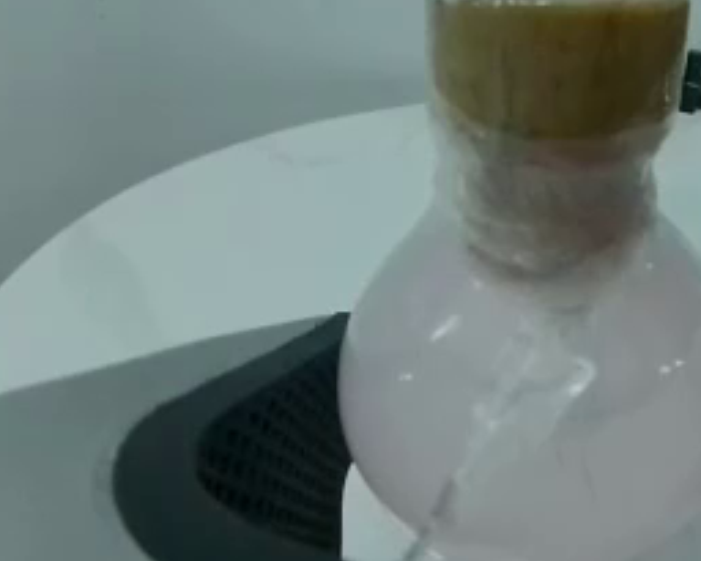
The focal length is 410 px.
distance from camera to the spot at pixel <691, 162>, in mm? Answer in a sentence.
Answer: The z-distance from the camera to the spot at pixel <691, 162> is 264 mm.
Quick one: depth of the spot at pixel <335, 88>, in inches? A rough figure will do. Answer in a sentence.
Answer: The camera sees the spot at pixel <335, 88> at a depth of 19 in.
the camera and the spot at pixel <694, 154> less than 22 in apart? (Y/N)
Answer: Y
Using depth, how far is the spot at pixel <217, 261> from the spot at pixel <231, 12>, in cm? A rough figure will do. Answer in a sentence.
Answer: Measured point to point, the spot at pixel <217, 261> and the spot at pixel <231, 12> are 33 cm apart.
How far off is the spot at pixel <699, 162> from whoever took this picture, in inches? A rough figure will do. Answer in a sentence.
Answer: Relative to the camera, the spot at pixel <699, 162> sits at a depth of 10 in.
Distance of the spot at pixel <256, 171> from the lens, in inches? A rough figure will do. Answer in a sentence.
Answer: In camera coordinates, the spot at pixel <256, 171> has a depth of 15 in.
